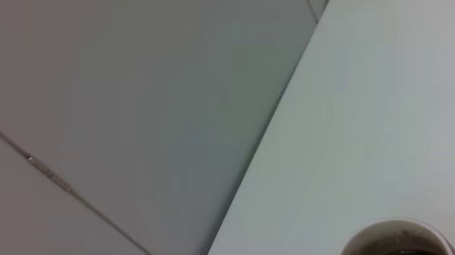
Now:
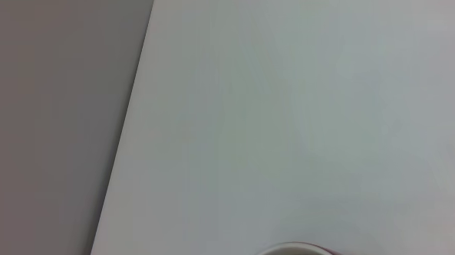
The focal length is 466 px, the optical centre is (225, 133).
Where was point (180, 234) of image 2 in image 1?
[303, 217]
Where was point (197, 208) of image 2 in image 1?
[320, 200]
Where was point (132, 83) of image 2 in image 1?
[281, 97]
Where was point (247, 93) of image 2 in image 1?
[381, 118]
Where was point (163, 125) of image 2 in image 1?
[302, 133]
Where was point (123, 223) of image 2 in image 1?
[256, 202]
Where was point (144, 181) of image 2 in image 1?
[279, 172]
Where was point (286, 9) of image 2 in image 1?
[430, 55]
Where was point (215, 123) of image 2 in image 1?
[348, 137]
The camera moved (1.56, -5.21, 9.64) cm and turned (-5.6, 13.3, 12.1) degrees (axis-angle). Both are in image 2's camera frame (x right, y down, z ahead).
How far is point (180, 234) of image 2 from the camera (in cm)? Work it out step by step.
Same point in image 1: (303, 217)
Lens distortion: small
Without the rotation = (303, 217) rotated by (5.6, -13.3, -12.1) degrees = (205, 163)
Shift in y = 163 - 234 = -71 px
Pixels from centre = 163 - 133 = 30 px
Depth = (focal length * move down - pixels from centre * move ahead) / shift = (466 * (-5.21) - 30 * 9.64) / (-71) = (-2427.86 - 289.2) / (-71) = -2717.06 / (-71) = 38.3 cm
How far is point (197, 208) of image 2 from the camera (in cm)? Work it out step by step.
Same point in image 1: (320, 200)
Lens distortion: small
Without the rotation = (320, 200) rotated by (5.6, -13.3, -12.1) degrees = (218, 144)
Shift in y = 144 - 208 = -64 px
Pixels from centre = 144 - 133 = 11 px
Depth = (focal length * move down - pixels from centre * move ahead) / shift = (466 * (-5.21) - 11 * 9.64) / (-64) = (-2427.86 - 106.04) / (-64) = -2533.9 / (-64) = 39.6 cm
